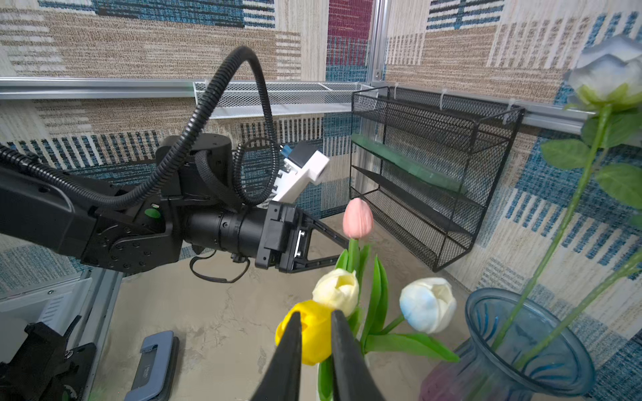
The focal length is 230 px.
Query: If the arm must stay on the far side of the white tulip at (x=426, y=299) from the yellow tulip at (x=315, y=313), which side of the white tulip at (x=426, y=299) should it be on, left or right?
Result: Right.
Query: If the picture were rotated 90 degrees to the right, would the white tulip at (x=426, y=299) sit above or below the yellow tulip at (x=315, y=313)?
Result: Below.
